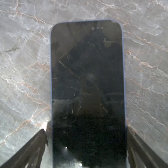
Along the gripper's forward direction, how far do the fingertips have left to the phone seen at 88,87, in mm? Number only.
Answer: 19
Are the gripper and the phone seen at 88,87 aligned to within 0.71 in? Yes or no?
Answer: No
